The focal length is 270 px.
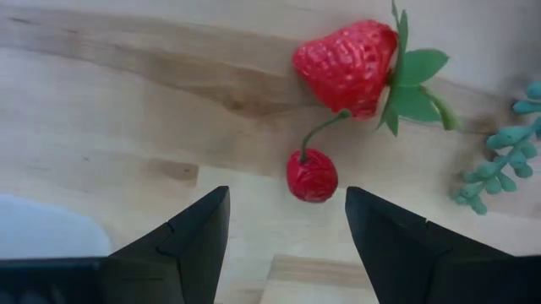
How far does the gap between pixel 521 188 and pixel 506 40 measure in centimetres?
7.7

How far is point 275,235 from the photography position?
140 mm

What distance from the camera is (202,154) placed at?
121 mm

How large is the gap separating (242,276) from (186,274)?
99mm

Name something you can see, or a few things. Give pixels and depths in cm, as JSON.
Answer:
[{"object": "strawberry", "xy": [348, 68], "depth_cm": 8.0}, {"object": "small red cherry", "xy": [312, 176], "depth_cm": 10.8}]

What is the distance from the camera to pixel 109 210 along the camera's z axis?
130 mm

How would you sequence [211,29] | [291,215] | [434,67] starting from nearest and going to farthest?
[434,67], [211,29], [291,215]

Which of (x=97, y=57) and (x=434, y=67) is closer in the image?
(x=434, y=67)

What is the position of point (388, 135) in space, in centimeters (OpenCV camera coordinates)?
(5.2, -0.7, 12.1)

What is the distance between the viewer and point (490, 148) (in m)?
0.12

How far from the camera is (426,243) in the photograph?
6.4cm

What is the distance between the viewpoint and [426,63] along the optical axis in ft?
0.25

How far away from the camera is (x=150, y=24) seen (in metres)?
0.10

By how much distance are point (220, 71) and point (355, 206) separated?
7.2 centimetres

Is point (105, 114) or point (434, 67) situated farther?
point (105, 114)

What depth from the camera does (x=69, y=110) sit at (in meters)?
0.11

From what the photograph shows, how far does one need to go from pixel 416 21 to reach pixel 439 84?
2.8 cm

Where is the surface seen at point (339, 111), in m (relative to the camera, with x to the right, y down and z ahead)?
(0.023, -0.014, 0.092)
